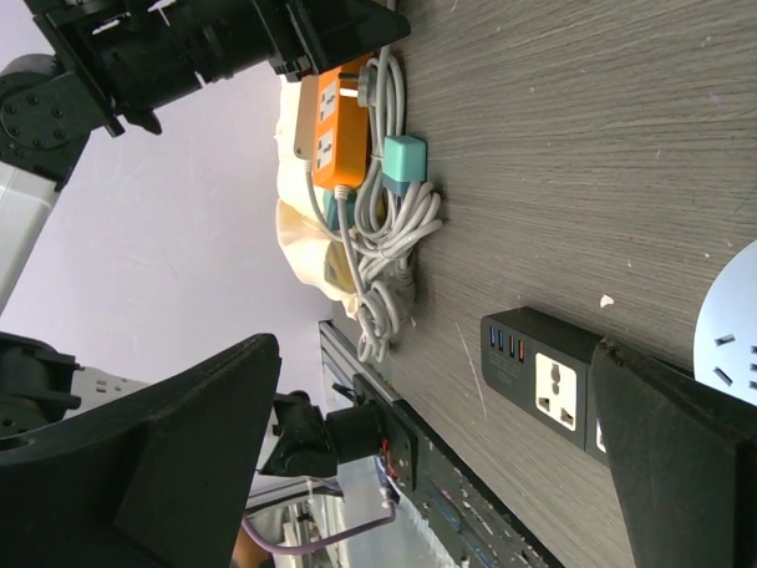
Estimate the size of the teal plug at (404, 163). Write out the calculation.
True span ≈ 4.7 cm
Opposite edges: (404, 136), (404, 193)
Apparent span = 193 - 136 = 57 px
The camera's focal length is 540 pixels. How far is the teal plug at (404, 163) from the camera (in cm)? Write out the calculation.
Distance from the camera = focal length · true span / apparent span = 540 · 4.7 / 57 = 44.5 cm
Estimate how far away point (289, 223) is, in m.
0.705
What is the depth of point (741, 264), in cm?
18.2
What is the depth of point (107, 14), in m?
0.330
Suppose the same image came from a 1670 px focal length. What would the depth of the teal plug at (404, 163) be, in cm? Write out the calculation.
Distance from the camera = focal length · true span / apparent span = 1670 · 4.7 / 57 = 137.7 cm
